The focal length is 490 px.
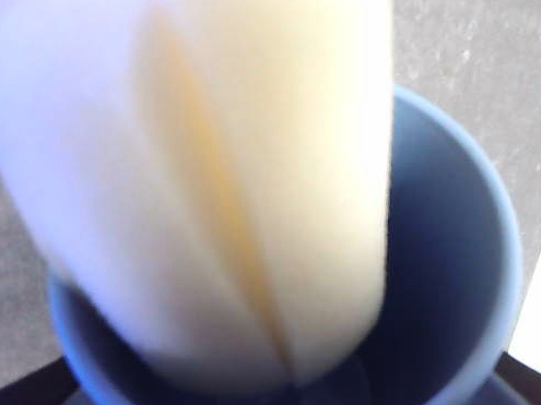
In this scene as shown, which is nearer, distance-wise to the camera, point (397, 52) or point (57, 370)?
point (57, 370)

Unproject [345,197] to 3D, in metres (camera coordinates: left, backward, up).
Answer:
(-0.012, -0.079, 0.001)

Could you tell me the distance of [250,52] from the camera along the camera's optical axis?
0.070m

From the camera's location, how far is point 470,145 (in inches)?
3.56

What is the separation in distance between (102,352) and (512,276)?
0.065 metres

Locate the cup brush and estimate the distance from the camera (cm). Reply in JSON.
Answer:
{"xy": [206, 169], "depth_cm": 7.4}

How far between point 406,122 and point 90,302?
0.065 metres

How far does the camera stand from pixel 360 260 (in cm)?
8.3

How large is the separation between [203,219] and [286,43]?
0.092 ft

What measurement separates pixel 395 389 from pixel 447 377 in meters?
0.043

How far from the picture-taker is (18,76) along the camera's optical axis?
0.072 m

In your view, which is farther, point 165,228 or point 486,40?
point 486,40

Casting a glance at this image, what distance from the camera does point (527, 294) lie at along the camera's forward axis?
69.2 cm

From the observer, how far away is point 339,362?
96 mm

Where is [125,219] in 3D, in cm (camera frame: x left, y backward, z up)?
(2.1, -7.3, -0.3)

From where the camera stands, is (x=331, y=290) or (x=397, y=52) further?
(x=397, y=52)

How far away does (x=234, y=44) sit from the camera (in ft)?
0.231

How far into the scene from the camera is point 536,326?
2.263 ft
